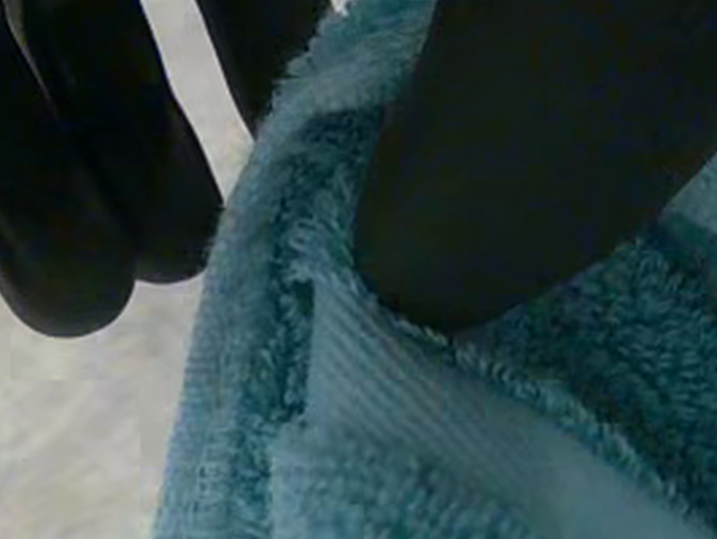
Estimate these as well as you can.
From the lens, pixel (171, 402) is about 703 millimeters away.
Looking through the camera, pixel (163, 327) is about 711 millimeters away.
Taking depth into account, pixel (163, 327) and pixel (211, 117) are 156 millimeters apart.
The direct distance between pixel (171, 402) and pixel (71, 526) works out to 106 millimeters.
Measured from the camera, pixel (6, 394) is 657 millimeters away.
